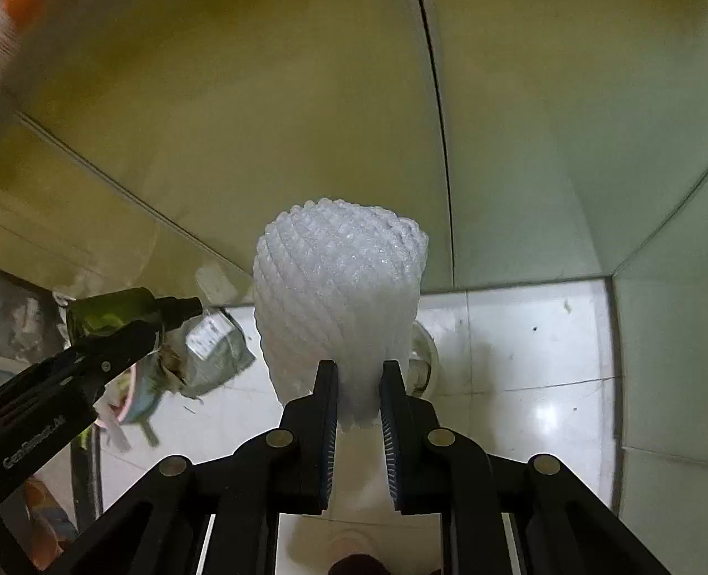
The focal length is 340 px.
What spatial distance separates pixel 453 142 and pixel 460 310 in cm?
47.9

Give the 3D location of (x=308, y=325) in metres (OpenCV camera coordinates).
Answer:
(-0.018, 0.015, 0.131)

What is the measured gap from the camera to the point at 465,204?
337 mm

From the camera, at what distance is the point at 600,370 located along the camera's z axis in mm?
548

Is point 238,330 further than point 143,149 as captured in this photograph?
Yes

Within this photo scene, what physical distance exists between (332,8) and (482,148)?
0.17m

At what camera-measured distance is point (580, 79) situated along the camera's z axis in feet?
0.54

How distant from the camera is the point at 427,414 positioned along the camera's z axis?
0.09 m

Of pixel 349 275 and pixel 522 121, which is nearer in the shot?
pixel 349 275

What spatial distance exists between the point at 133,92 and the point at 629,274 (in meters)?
0.73

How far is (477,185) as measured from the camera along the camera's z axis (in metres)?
0.30

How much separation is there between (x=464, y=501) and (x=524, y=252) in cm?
46.8

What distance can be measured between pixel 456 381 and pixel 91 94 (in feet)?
2.28

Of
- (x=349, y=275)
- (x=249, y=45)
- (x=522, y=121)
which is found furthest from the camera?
(x=522, y=121)

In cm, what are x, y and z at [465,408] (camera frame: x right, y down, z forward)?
(21.8, 23.5, 61.4)

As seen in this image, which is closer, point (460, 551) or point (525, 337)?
point (460, 551)

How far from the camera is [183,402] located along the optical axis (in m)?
0.80

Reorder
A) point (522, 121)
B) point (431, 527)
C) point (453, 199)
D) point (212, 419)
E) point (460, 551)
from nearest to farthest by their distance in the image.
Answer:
point (460, 551) < point (522, 121) < point (453, 199) < point (431, 527) < point (212, 419)

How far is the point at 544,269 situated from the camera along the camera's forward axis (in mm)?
522

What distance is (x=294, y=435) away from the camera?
0.08 m

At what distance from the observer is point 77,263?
1.577 ft

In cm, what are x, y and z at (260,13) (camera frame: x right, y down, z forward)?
(-5.1, -14.9, 13.7)

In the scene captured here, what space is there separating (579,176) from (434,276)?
32.6cm
